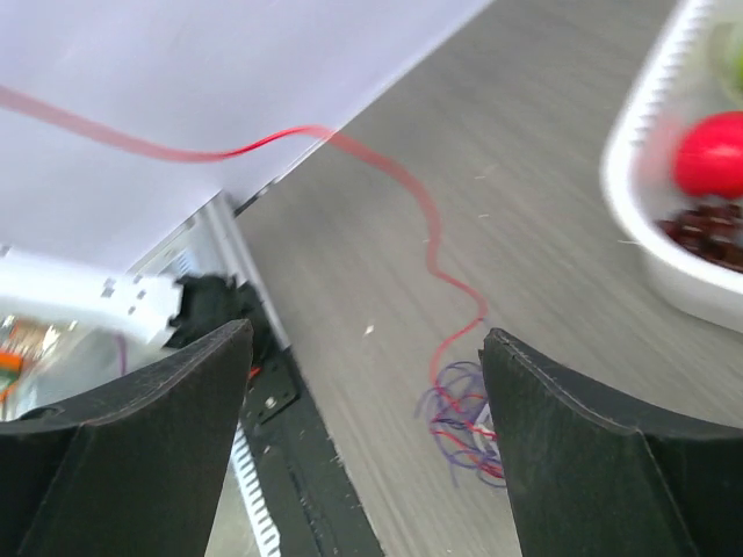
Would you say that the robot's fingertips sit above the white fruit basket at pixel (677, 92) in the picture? No.
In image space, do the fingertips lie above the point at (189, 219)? No.
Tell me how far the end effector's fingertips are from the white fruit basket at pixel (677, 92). Distance from the claw tips to the white fruit basket at pixel (677, 92) is estimated at 37.1cm.
